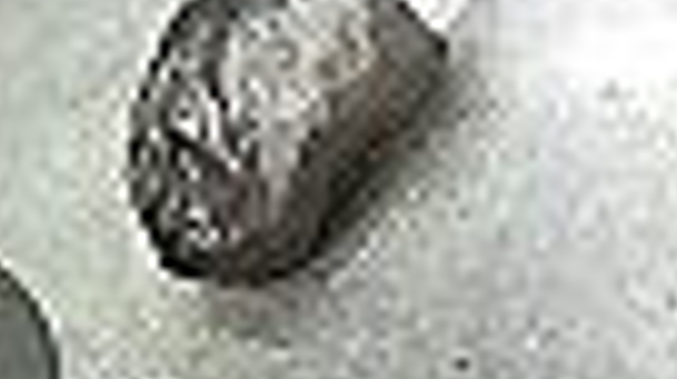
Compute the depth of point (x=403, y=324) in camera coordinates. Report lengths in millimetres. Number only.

901

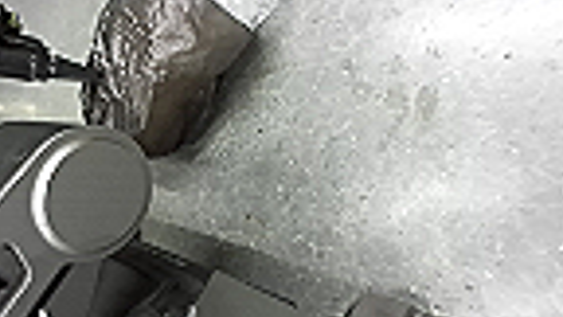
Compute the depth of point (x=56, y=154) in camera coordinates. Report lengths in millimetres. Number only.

279

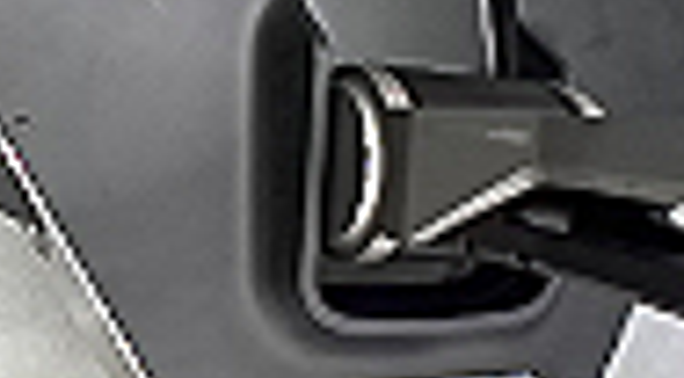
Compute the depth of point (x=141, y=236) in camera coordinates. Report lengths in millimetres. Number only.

401

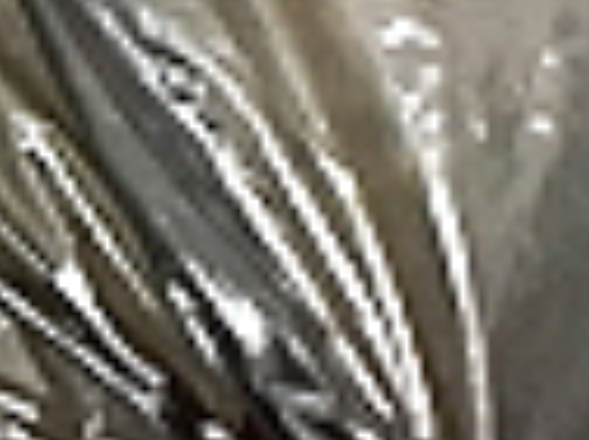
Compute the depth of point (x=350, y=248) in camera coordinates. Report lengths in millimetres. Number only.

115

